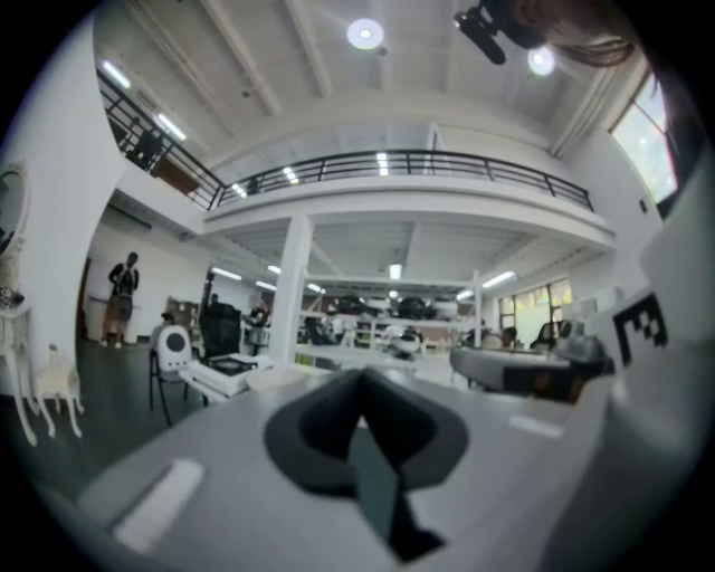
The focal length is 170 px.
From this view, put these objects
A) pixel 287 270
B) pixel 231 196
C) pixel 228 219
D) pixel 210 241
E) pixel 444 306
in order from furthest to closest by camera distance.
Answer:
pixel 210 241 → pixel 231 196 → pixel 228 219 → pixel 287 270 → pixel 444 306

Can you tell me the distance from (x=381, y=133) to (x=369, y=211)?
3.910m

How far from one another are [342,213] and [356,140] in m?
3.982

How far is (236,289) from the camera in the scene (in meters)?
5.654

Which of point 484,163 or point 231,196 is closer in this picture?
point 484,163

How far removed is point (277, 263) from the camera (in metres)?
4.572

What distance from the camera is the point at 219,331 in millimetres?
1466

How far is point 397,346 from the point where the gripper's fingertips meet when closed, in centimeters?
173.6

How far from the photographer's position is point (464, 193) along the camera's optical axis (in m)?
1.646

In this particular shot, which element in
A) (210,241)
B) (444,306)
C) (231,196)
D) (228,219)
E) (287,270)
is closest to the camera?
(444,306)

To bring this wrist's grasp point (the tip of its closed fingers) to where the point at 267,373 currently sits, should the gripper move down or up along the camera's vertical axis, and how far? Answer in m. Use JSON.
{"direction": "down", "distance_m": 0.337}

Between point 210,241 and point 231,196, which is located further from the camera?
point 210,241

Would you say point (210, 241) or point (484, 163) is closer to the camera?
point (484, 163)

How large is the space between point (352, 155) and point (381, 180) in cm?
106.7

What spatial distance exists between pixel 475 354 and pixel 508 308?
21.812 ft

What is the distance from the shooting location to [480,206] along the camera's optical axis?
1584 millimetres

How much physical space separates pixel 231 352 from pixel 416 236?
2.742 meters

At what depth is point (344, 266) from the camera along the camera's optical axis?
4382 millimetres

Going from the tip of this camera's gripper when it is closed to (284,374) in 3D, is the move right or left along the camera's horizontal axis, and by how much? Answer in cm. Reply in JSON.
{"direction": "left", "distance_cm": 34.8}

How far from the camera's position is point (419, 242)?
2815 mm

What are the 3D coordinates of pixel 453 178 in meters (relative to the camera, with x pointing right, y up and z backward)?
(1.091, 1.253, -1.614)

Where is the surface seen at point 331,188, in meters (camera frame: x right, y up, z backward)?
(-0.340, 1.191, -1.873)

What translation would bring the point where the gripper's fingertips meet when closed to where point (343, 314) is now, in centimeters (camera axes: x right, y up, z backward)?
(-16.7, -24.2, -158.1)

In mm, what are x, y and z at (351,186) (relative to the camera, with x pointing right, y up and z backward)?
(-92, 1184, -1824)

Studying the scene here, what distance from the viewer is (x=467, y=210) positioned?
1.603 m

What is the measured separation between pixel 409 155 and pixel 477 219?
4.757ft

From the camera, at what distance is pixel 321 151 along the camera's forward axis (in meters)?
4.402
